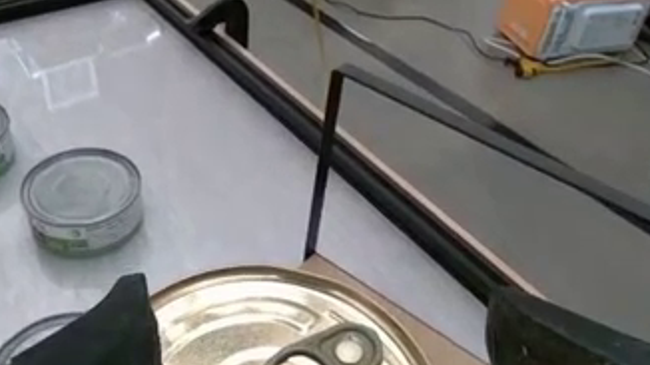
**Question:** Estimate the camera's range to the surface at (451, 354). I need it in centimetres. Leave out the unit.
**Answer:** 36.0

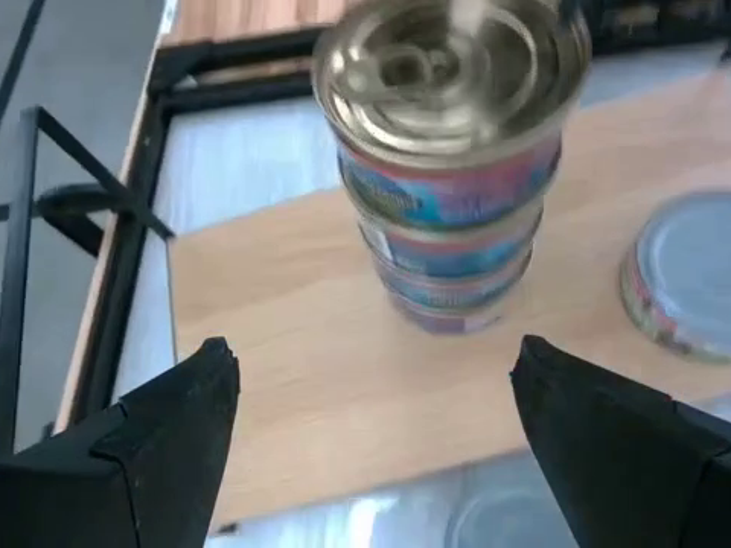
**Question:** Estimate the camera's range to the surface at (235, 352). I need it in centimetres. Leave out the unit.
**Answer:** 29.8

